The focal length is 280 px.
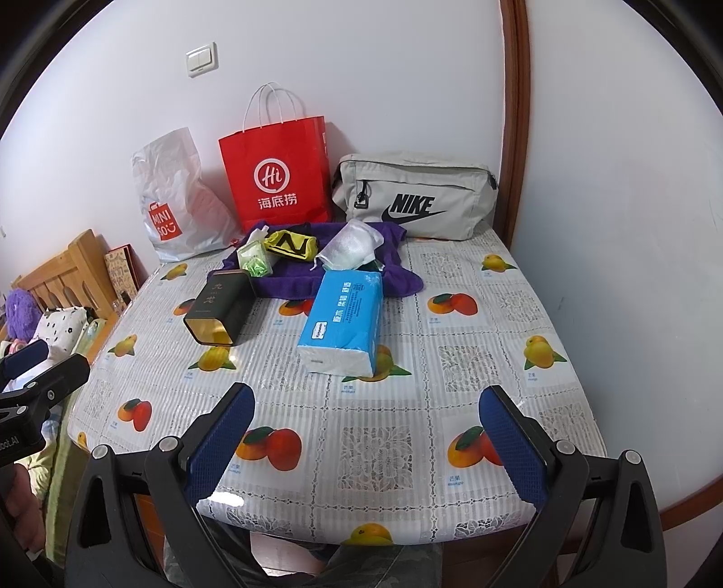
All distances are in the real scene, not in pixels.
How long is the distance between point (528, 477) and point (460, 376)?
0.288m

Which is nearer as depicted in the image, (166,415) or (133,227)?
(166,415)

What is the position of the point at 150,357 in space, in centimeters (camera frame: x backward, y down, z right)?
(-38.1, 8.9, -38.7)

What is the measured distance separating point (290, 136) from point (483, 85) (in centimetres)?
51.2

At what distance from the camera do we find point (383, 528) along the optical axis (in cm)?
21.2

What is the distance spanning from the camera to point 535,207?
1.961ft

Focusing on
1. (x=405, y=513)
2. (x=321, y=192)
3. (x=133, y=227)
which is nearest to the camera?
(x=405, y=513)

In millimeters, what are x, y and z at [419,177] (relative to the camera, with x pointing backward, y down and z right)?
(-547, -281, 113)

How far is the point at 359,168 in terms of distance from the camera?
55.6 centimetres

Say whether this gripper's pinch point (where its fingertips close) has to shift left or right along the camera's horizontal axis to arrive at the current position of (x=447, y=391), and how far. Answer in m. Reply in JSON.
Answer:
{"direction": "right", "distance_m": 0.098}

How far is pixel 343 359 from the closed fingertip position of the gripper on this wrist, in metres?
0.205

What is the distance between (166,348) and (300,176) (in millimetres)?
449

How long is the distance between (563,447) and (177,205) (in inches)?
27.54

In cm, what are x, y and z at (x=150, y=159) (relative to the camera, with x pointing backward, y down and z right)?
(-39.6, -31.8, -46.6)

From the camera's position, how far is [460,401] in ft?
1.024

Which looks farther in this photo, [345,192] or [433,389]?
[345,192]

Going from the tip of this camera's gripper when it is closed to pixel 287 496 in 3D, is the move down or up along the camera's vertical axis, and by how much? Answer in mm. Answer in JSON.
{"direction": "down", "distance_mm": 163}

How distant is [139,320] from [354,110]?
2.295ft

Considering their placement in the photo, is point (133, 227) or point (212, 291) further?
point (133, 227)

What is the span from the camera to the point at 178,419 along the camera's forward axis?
0.976 feet

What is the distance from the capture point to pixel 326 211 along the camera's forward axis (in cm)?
62.7

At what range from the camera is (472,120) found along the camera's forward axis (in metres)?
0.577

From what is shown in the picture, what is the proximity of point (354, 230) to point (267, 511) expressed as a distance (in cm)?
45.4

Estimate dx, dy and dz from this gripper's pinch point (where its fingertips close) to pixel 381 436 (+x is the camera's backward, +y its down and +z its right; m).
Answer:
(-0.159, 0.107, 0.015)

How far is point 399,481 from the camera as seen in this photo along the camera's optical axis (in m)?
0.248

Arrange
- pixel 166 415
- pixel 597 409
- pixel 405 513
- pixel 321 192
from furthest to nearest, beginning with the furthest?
pixel 321 192, pixel 597 409, pixel 166 415, pixel 405 513

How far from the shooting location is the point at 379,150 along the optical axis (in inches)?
25.12
